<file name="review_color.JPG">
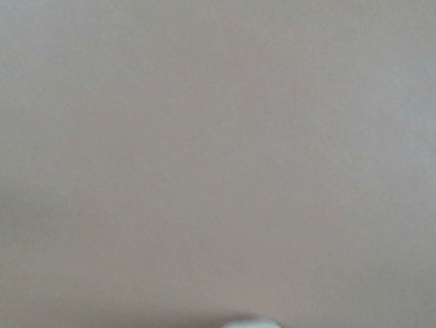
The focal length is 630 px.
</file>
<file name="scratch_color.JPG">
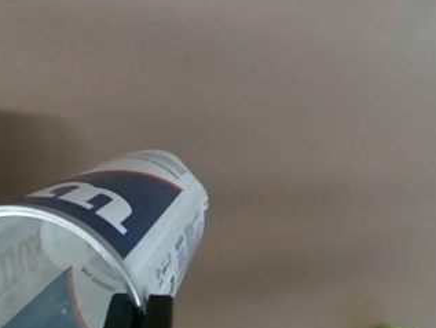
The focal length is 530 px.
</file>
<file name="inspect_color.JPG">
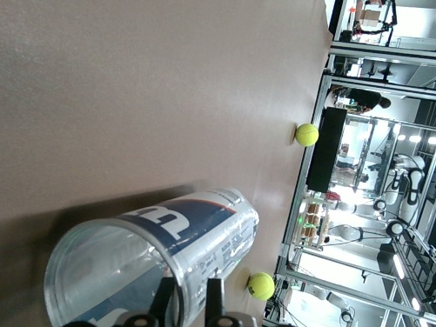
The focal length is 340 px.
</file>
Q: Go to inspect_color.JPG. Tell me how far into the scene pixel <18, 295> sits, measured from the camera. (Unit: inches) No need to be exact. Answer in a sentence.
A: The depth is 6 inches.
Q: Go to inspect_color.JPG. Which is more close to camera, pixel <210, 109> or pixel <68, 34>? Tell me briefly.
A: Should be pixel <68, 34>.
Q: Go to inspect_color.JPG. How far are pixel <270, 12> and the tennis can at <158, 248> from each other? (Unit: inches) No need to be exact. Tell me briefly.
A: 16 inches
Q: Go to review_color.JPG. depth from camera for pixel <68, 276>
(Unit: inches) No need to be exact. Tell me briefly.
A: About 20 inches from the camera.
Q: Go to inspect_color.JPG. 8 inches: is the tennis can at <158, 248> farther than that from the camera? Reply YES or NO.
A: NO
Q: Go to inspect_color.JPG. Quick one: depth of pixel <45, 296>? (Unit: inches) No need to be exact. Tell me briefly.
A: Estimated at 6 inches.
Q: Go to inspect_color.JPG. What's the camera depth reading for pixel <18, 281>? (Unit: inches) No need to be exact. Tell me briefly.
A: Looks like 6 inches.
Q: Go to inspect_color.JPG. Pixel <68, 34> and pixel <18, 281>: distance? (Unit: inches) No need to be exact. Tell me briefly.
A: About 5 inches.
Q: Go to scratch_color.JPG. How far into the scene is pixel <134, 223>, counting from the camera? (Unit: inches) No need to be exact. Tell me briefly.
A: Approximately 7 inches.
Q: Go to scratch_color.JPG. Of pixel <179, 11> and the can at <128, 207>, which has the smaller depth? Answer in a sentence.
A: The can at <128, 207> is closer to the camera.
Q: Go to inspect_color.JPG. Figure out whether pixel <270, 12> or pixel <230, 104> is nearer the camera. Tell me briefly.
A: Pixel <230, 104>, it seems.
